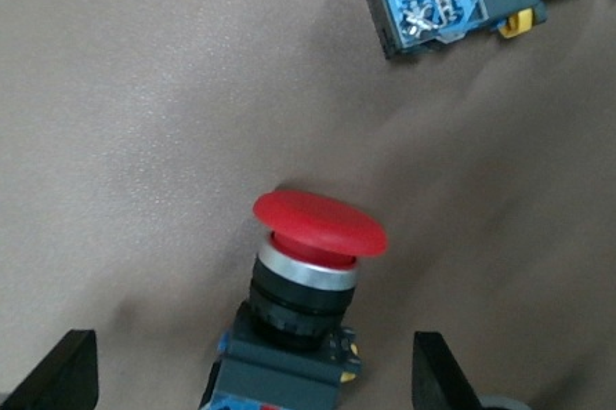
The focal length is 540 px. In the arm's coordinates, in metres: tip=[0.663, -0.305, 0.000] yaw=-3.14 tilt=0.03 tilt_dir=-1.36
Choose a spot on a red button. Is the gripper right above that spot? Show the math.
Red button: at (307, 287)
Where the gripper would land: (256, 343)
Error right in the picture ~ 0.015 m
Error up in the picture ~ 0.025 m
Picture right, in the arm's axes = (cos(yaw), sin(yaw)) = (cos(-3.14), sin(-3.14)) = (-1.000, -0.002)
Picture up, in the arm's axes = (-sin(yaw), cos(yaw)) = (0.002, -1.000)
Move = error right * picture right + error up * picture up = 0.015 * (-1.000, -0.002) + 0.025 * (0.002, -1.000) = (-0.015, -0.025) m
Target = tip + move = (0.663, -0.305) + (-0.015, -0.025) = (0.648, -0.330) m
Distance to move = sqrt((-0.015)**2 + (-0.025)**2) = 0.029 m
Lined up (within 0.02 m)? 0.029 >= 0.02, so no
